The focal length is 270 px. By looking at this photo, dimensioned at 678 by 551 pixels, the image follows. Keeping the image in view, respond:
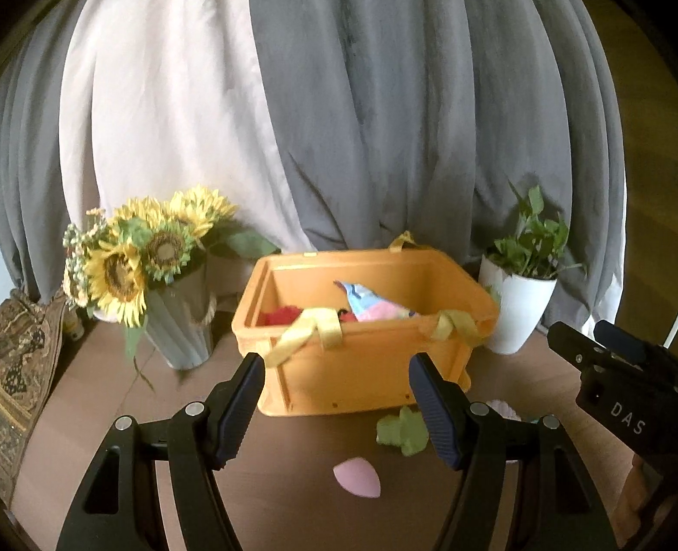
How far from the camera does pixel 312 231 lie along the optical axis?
0.510m

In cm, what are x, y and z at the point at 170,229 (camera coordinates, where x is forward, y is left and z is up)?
(25.0, 18.8, 5.4)

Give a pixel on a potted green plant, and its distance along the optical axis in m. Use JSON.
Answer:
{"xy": [521, 310], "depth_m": 0.324}

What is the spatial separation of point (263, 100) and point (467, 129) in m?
0.340

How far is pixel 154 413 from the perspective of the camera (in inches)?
10.69

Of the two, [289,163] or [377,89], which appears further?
[289,163]

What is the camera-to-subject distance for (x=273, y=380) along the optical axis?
268mm

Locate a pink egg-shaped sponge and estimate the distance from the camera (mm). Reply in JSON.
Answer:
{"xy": [357, 479], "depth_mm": 193}

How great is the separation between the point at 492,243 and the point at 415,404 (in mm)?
363

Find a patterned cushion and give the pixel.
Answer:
(20, 366)

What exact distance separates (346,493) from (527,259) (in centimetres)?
36.9

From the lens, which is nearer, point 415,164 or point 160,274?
point 160,274

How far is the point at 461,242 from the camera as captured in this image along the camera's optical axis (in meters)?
0.436

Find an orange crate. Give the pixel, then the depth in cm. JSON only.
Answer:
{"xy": [366, 375], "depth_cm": 28.1}

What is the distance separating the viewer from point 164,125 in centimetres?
32.0

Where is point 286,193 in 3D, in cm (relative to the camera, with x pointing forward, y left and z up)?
(46.6, 9.6, 15.1)

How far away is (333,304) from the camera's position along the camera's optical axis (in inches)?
16.47

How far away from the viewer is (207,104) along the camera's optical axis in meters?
0.305

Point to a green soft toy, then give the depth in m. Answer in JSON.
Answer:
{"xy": [400, 433], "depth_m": 0.241}

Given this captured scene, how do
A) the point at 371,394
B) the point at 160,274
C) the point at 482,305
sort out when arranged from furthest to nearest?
the point at 371,394 → the point at 482,305 → the point at 160,274

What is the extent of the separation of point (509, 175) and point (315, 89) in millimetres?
344

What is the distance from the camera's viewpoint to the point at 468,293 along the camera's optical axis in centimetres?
30.7
